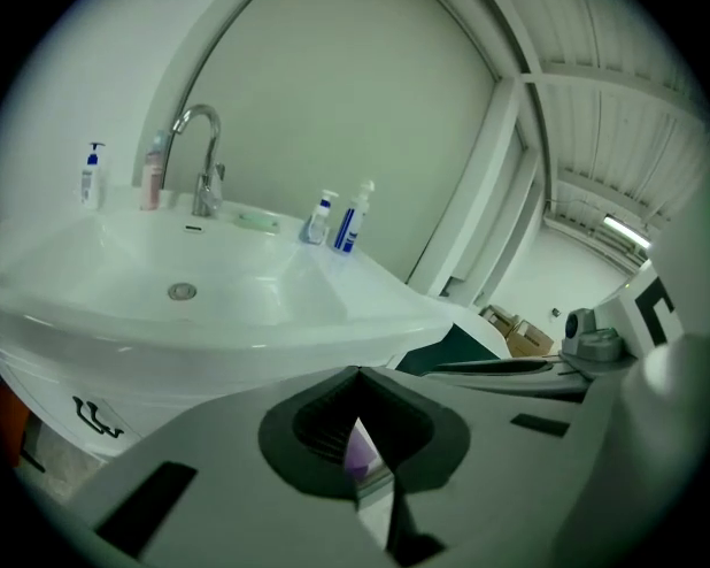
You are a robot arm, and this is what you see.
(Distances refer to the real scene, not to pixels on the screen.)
- distance from the spot at (465, 261) to the spot at (328, 151): 172.9cm
- distance from the spot at (483, 236) to the spot at (288, 185): 195.9cm
- distance from the spot at (440, 129) to the spot at (491, 248): 148.0cm
- the spot at (483, 236) distance from viewpoint: 162.2cm
- depth margin the spot at (494, 143) over the spot at (328, 151): 20.2cm
- the spot at (288, 185) range from camera: 62.4cm
